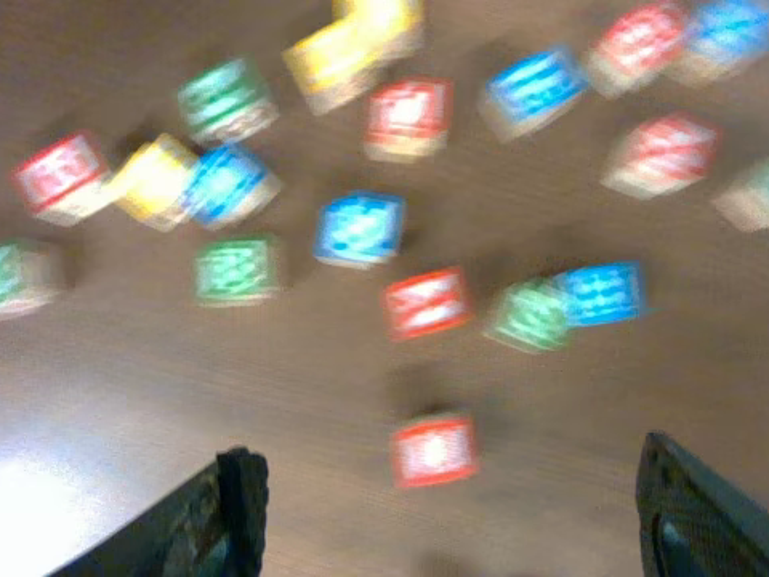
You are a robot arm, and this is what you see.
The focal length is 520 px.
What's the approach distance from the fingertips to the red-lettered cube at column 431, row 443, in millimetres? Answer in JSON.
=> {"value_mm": 144}
